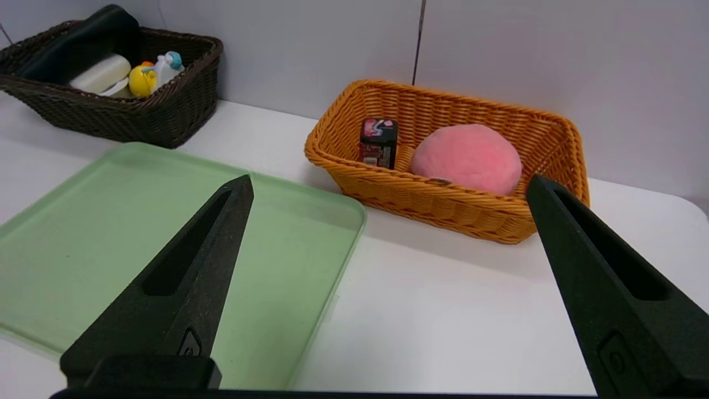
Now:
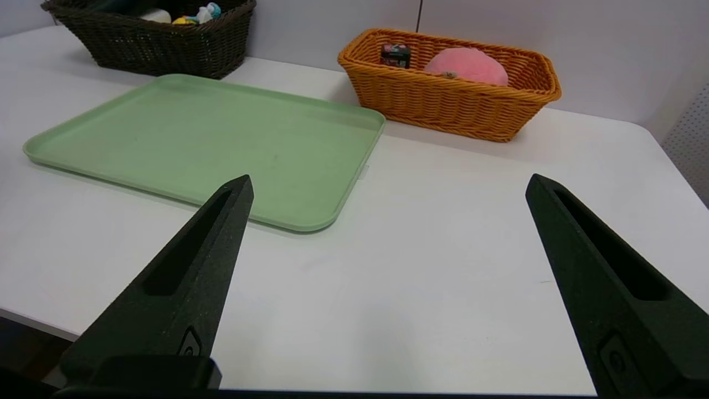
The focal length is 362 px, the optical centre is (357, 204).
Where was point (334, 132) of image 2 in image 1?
[304, 235]
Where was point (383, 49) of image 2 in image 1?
[363, 129]
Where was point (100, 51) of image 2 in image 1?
[50, 115]
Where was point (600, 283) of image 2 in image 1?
on the gripper
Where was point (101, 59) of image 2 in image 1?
[52, 121]
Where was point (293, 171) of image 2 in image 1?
[246, 311]
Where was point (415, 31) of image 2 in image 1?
[412, 82]
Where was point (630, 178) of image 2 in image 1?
hidden
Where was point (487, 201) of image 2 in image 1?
[483, 360]
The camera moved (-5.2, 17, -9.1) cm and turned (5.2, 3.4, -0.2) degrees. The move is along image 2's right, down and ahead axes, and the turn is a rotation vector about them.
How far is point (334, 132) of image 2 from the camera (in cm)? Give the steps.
Same point in image 1: (304, 235)
Lens distortion: small
Without the rotation = (304, 235) rotated by (-5.2, -3.4, 0.2) degrees = (281, 269)
Disparity in y = 269 - 132 = 137 px
Pixels from centre = 269 - 204 = 65 px
Depth = (focal length × move down - pixels from centre × move ahead) / disparity = (362 × 17 - 65 × (-9.1)) / 137 = (6154 - (-591.5)) / 137 = 6745.5 / 137 = 49.2 cm
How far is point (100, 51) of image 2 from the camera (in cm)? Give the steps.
Same point in image 1: (50, 115)
Lens distortion: small
Without the rotation = (50, 115) rotated by (-5.2, -3.4, 0.2) degrees = (18, 144)
Disparity in y = 144 - 51 = 93 px
Pixels from centre = 144 - 204 = -60 px
Depth = (focal length × move down - pixels from centre × move ahead) / disparity = (362 × 17 - (-60) × (-9.1)) / 93 = (6154 - 546) / 93 = 5608 / 93 = 60.3 cm
